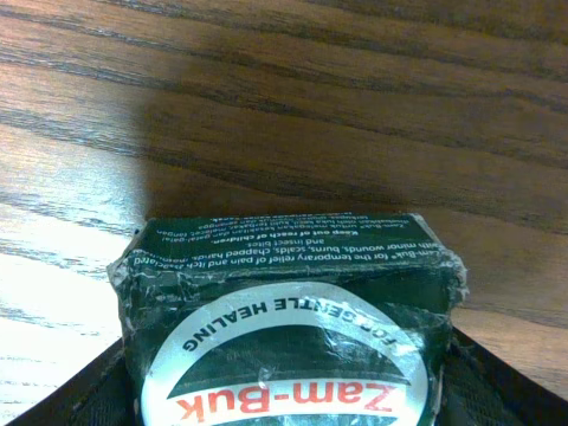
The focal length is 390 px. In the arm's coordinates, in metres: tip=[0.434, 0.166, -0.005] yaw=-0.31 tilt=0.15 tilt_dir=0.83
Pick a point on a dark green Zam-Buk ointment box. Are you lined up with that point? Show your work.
Dark green Zam-Buk ointment box: pixel (285, 308)
Spot straight below the gripper: (271, 339)
Offset right in the picture: about 0.001 m
Offset up in the picture: about 0.026 m
Picture right, in the arm's axes = (cos(yaw), sin(yaw)) = (cos(-0.31), sin(-0.31)) = (0.952, -0.305)
Picture up, in the arm's axes = (-sin(yaw), cos(yaw)) = (0.305, 0.952)
Move = offset right * picture right + offset up * picture up = 0.001 * (0.952, -0.305) + 0.026 * (0.305, 0.952) = (0.009, 0.024) m
Goal = tip + move = (0.434, 0.166) + (0.009, 0.024) = (0.443, 0.190) m
Length of the move = sqrt(0.009^2 + 0.024^2) = 0.026 m
Lined up (within 0.02 m)? 0.026 >= 0.02, so no
